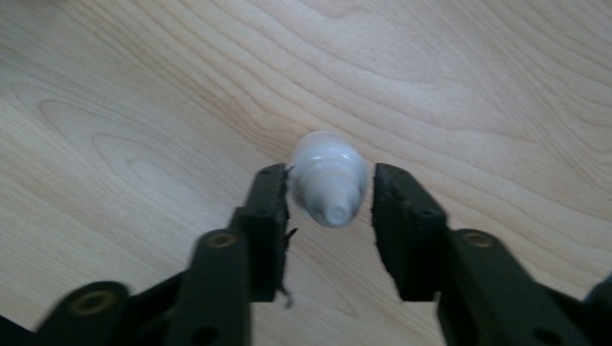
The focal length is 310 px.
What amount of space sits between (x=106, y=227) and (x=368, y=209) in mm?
143

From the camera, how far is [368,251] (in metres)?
0.173

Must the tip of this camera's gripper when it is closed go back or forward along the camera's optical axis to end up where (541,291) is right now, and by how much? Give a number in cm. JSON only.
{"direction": "back", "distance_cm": 5.7}

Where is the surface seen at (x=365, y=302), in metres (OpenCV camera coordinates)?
(0.035, 0.075, 0.180)

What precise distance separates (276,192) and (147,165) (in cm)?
10.7

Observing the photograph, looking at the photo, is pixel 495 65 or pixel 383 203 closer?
pixel 383 203

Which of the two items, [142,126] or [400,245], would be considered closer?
[400,245]

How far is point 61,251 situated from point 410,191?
0.623 ft

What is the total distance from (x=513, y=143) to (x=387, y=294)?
0.347 feet

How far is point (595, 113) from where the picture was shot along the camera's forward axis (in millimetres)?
157

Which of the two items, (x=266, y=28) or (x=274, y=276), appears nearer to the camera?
(x=274, y=276)

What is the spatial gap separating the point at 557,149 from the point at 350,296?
0.135 metres

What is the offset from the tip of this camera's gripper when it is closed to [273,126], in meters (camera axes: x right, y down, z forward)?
(-0.025, -0.030, 0.046)

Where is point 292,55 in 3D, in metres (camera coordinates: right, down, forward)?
(-0.006, -0.056, 0.151)

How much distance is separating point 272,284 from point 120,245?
0.440ft

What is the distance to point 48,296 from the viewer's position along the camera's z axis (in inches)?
7.04

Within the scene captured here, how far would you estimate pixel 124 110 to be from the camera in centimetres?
15.6

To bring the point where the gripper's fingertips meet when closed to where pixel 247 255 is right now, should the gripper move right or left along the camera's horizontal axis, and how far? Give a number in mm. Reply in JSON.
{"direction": "left", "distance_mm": 21}

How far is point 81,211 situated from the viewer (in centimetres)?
16.8

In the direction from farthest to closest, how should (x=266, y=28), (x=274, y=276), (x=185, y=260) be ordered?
(x=185, y=260) > (x=266, y=28) > (x=274, y=276)

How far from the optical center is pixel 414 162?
0.162 metres

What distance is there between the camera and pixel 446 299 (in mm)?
69

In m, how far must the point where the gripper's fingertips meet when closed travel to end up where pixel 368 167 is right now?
0.056

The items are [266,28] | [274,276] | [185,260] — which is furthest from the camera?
[185,260]

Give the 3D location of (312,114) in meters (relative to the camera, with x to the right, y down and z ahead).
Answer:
(0.004, -0.029, 0.157)

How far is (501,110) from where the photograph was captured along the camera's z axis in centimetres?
15.6

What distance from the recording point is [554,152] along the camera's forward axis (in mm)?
161
